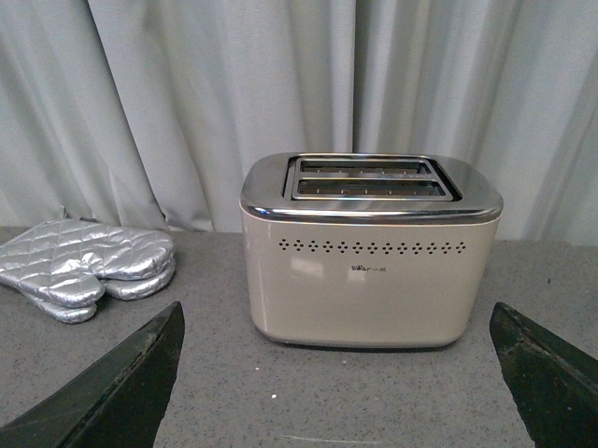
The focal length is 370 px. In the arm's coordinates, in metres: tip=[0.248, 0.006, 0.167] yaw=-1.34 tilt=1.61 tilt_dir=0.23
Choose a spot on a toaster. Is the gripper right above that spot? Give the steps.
Toaster: at (368, 246)
Spot straight below the gripper: below the image
Offset right in the image ~ 0.050 m
Offset up in the image ~ 0.212 m
Image right, in the arm's axes = (cos(yaw), sin(yaw)) = (cos(-1.34), sin(-1.34)) = (0.229, -0.973)
Image up, in the arm's axes = (-sin(yaw), cos(yaw)) = (0.973, 0.229)
Move = offset right * image right + offset up * image up = 0.050 * (0.229, -0.973) + 0.212 * (0.973, 0.229) = (0.218, 0.000) m
Goal = tip + move = (0.248, 0.006) + (0.218, 0.000) = (0.466, 0.006) m
Length of the move = sqrt(0.218**2 + 0.000**2) = 0.218 m
Lined up (within 0.02 m)? 0.218 >= 0.02, so no
